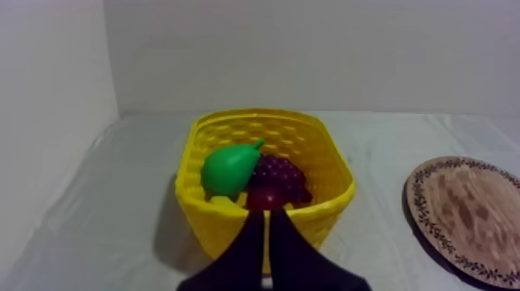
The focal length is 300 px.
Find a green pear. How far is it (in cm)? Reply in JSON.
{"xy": [227, 169], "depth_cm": 37.4}
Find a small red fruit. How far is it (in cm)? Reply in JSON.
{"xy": [267, 196], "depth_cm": 37.8}
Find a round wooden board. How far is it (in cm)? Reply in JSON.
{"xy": [464, 217], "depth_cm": 35.2}
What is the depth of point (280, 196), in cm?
39.2
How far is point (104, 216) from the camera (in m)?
0.397
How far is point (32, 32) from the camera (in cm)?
34.5
